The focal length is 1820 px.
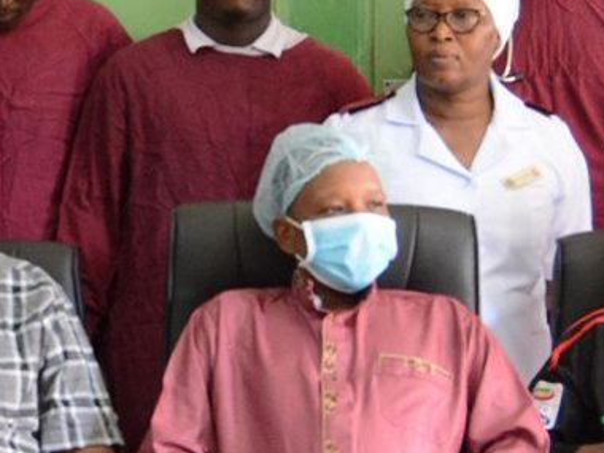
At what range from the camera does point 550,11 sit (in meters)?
3.88

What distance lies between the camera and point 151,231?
12.1ft

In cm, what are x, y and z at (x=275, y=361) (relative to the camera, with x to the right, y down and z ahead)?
(-4, 21, 291)

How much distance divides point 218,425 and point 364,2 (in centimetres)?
180

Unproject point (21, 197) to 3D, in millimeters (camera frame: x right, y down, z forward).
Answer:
(-587, -60, 3780)

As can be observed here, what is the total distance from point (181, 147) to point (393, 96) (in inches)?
18.0

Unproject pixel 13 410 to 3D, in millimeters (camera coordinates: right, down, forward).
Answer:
(-456, 292, 2857)

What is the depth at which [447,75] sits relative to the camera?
335 cm

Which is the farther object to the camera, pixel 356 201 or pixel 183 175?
pixel 183 175

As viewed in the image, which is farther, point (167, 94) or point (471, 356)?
point (167, 94)

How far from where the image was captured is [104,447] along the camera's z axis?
288cm

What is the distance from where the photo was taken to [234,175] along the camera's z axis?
3.66 metres

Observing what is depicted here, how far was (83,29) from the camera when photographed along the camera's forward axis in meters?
3.92

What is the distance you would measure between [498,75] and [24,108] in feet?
3.24

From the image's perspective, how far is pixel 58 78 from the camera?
3.84 m

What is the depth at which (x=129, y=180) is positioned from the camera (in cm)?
376

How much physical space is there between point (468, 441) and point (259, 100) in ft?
3.40

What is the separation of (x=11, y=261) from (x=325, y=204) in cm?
52

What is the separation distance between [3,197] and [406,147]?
90 centimetres

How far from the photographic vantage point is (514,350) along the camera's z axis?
3460 millimetres
